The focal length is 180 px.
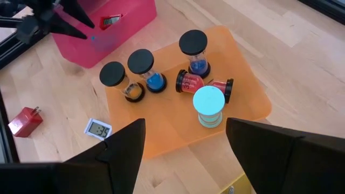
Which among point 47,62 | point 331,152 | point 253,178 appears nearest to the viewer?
point 331,152

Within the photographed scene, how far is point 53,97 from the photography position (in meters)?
0.442

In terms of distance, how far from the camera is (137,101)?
37.8 centimetres

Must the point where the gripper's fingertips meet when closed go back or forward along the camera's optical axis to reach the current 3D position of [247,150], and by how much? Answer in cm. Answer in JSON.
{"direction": "back", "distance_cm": 2.6}

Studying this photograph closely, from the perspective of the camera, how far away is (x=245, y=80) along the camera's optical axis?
343 mm

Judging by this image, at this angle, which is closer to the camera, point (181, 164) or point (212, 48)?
point (181, 164)

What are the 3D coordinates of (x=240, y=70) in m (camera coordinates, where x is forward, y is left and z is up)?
(0.353, -0.139, 0.052)

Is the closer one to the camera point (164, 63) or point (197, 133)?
point (197, 133)

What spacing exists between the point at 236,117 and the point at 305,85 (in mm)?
137

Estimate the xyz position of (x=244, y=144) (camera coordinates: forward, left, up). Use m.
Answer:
(0.085, -0.036, -0.023)

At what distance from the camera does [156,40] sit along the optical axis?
430 millimetres

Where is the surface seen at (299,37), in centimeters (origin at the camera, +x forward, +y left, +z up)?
(34.9, -25.9, 11.9)

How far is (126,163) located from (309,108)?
1.134 ft

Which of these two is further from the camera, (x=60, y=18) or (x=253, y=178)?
(x=60, y=18)

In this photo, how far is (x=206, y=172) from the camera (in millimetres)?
304

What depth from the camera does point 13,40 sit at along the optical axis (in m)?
0.537

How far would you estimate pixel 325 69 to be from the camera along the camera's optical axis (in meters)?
0.318

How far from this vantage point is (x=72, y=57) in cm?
39.2

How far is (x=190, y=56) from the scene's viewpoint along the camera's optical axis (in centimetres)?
28.8

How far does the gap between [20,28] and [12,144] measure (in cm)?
29.0

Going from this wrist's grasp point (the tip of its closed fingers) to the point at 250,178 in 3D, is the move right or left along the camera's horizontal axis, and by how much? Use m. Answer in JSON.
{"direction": "right", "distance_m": 0.027}

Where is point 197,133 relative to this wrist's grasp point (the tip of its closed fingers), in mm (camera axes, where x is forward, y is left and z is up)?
(221, -40, -52)

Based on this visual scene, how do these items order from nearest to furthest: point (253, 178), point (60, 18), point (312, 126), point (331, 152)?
1. point (331, 152)
2. point (253, 178)
3. point (312, 126)
4. point (60, 18)

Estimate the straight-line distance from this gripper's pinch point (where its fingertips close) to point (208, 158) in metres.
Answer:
0.230

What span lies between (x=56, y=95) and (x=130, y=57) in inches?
10.58

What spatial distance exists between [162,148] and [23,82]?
0.446m

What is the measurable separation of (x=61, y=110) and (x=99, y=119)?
114 mm
